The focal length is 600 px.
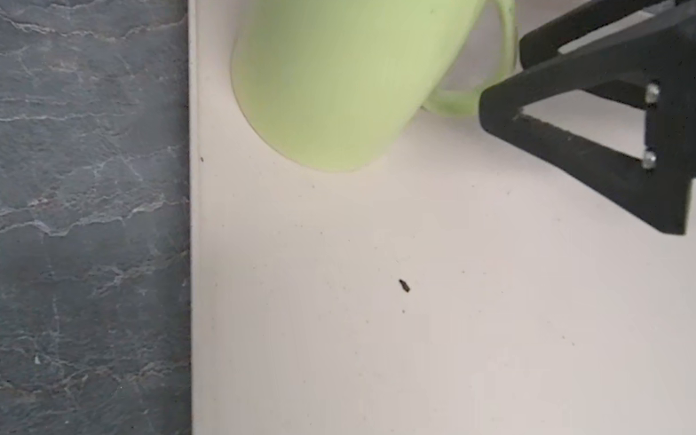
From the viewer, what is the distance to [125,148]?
23.3cm

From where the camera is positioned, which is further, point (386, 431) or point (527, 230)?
point (527, 230)

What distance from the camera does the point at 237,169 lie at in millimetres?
248

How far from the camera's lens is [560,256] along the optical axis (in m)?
0.304

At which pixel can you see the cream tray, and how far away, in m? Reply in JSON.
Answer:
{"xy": [524, 391], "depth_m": 0.265}

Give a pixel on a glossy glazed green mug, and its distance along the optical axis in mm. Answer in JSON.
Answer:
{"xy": [351, 39], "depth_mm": 207}

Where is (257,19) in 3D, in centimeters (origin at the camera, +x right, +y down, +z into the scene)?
(-3.6, -7.3, 23.3)

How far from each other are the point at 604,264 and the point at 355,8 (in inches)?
7.58

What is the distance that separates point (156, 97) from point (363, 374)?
0.137 meters

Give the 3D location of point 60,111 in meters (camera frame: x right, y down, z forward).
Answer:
(-0.113, -0.039, 0.227)

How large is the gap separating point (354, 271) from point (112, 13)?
0.148 metres

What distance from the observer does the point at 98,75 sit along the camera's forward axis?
240 mm

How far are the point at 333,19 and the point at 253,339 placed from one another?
0.369 feet

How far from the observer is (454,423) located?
9.65 inches

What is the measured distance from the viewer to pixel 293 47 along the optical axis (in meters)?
0.221

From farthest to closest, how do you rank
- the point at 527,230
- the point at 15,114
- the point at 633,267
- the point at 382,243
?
the point at 633,267 → the point at 527,230 → the point at 382,243 → the point at 15,114

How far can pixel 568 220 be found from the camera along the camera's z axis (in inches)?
12.40

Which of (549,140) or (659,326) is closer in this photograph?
(549,140)

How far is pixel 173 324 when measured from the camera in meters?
0.215
